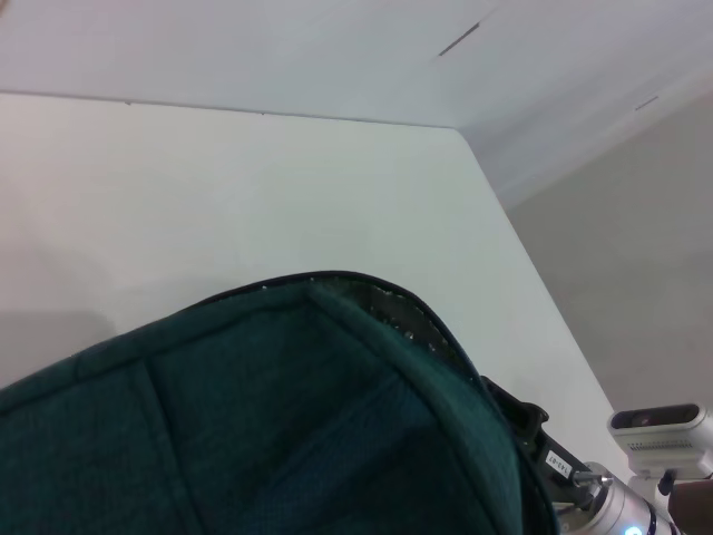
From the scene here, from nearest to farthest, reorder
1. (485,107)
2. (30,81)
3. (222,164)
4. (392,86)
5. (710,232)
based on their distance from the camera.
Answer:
(30,81), (222,164), (392,86), (485,107), (710,232)

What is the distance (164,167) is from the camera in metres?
0.46

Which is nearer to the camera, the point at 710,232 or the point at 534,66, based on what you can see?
the point at 534,66

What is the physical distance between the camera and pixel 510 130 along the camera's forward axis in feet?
3.22

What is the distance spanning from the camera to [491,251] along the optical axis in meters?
0.78

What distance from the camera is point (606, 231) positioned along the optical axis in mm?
1559

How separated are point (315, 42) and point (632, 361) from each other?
1349 millimetres

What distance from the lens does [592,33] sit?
0.74 metres

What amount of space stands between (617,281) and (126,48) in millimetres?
1394

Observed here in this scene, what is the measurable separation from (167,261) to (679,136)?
4.387 feet

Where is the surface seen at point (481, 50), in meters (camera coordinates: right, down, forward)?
(0.126, -0.210, 0.651)

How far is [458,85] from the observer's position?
2.329 ft

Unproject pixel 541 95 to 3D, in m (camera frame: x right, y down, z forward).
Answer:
(0.247, -0.226, 0.878)

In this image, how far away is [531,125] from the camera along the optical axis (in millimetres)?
1003

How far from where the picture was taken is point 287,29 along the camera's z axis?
466 millimetres

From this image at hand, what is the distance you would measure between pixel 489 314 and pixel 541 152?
602 mm

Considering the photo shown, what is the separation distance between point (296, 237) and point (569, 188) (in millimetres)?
1190

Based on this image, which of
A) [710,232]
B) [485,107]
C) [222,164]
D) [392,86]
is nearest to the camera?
[222,164]

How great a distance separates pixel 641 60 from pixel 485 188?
294mm

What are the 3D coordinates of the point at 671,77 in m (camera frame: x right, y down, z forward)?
(0.519, -0.312, 1.105)

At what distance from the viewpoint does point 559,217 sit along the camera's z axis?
1.60 m

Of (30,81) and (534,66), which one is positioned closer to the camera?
(30,81)
